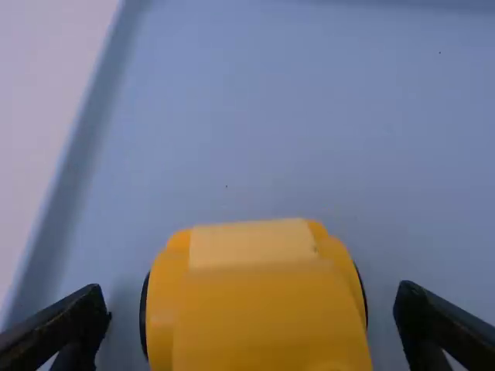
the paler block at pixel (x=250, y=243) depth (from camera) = 8 cm.
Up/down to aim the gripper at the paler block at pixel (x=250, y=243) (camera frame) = Up.
